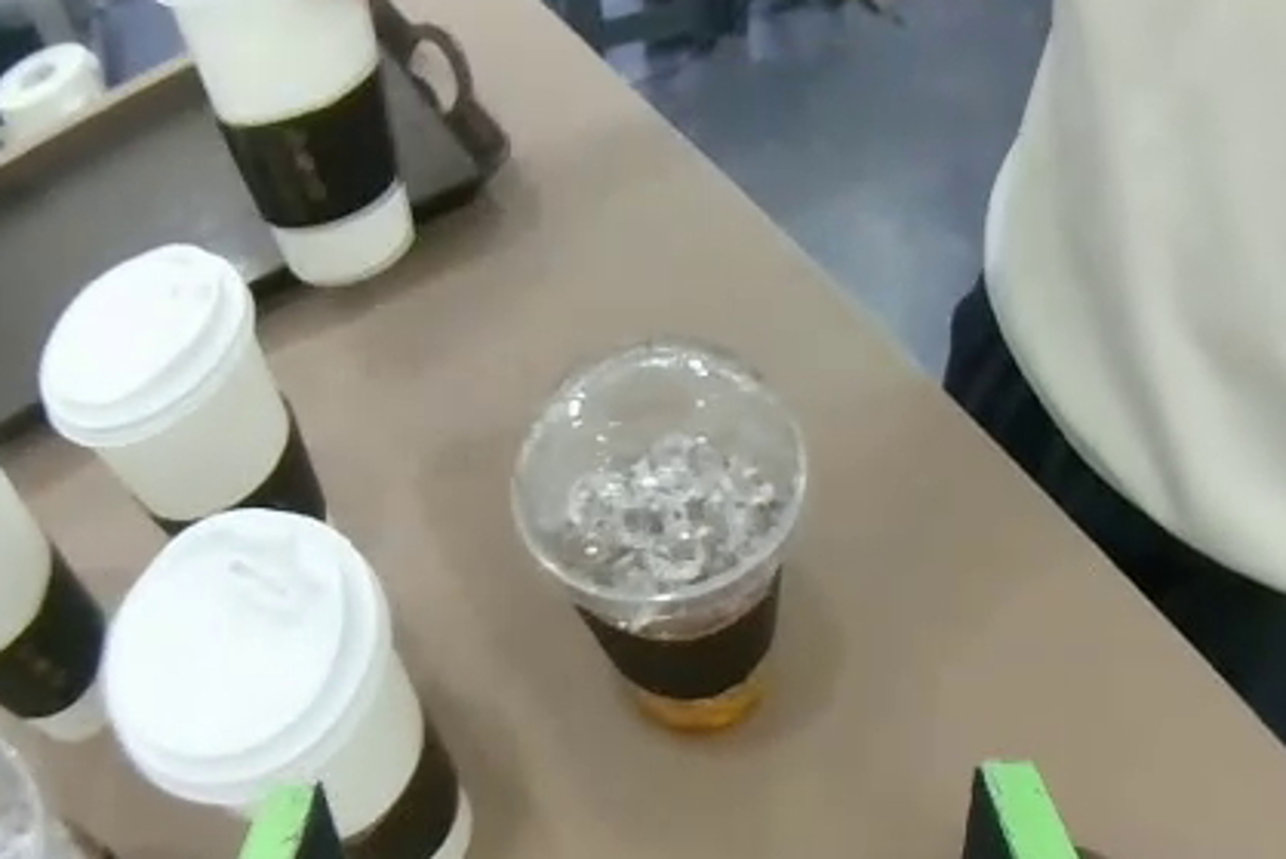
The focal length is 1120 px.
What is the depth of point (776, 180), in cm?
203.9
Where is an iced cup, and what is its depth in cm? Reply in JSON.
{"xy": [656, 491], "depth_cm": 31.0}
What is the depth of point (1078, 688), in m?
0.447
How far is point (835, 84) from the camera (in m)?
2.224
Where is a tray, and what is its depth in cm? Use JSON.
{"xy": [130, 180], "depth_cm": 67.9}
